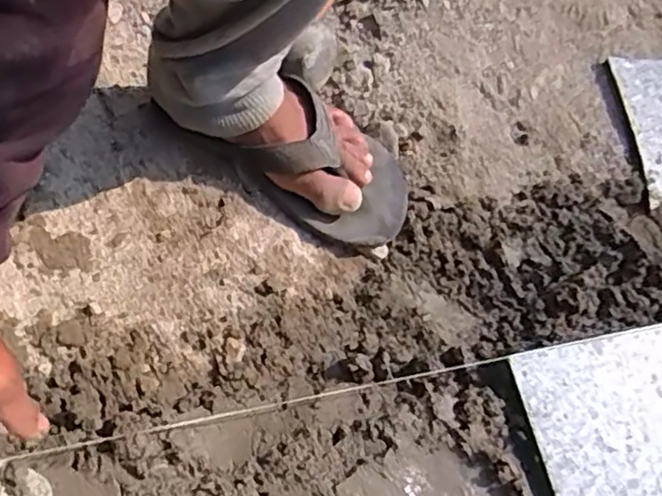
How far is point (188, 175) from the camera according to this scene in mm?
553

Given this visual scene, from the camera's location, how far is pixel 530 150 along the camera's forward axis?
2.025ft

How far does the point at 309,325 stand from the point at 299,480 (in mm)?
122

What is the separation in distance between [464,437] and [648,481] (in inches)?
4.65

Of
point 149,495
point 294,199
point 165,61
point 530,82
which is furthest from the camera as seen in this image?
point 530,82

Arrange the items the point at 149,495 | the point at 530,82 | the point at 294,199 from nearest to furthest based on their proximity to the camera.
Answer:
the point at 149,495 → the point at 294,199 → the point at 530,82

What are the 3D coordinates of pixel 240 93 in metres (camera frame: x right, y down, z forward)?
(-0.069, -0.114, 0.493)

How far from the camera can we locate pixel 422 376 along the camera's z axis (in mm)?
469

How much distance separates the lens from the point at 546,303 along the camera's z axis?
53.6 cm

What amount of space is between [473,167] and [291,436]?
303 mm

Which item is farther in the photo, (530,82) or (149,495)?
(530,82)

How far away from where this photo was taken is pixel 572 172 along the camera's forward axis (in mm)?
608

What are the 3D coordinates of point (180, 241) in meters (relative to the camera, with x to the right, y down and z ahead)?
(-0.123, -0.004, 0.523)

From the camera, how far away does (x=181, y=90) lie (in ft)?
1.602

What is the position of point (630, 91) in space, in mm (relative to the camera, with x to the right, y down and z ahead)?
(272, -142, 646)

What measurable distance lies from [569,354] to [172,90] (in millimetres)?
345

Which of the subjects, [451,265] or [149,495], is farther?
[451,265]

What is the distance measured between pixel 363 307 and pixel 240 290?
0.315 feet

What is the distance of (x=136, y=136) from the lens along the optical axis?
57.3 cm

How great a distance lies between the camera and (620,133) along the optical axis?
627 millimetres

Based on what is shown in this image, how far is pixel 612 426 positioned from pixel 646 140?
287 millimetres

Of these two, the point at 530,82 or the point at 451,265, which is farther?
the point at 530,82

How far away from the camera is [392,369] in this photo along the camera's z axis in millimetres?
474
